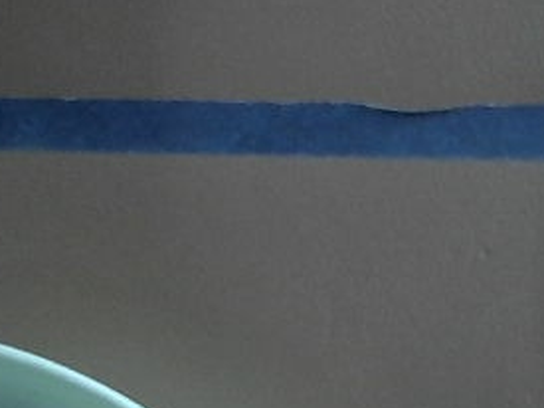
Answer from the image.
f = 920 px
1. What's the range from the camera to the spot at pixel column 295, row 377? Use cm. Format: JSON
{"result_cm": 16.1}
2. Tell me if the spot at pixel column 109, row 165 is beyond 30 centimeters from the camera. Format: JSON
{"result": false}
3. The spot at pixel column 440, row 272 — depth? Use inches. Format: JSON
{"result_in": 6.4}
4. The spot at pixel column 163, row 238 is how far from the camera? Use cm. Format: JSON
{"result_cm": 16.7}
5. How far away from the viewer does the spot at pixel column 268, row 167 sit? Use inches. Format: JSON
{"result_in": 6.6}
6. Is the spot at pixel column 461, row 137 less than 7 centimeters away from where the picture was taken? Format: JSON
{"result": false}
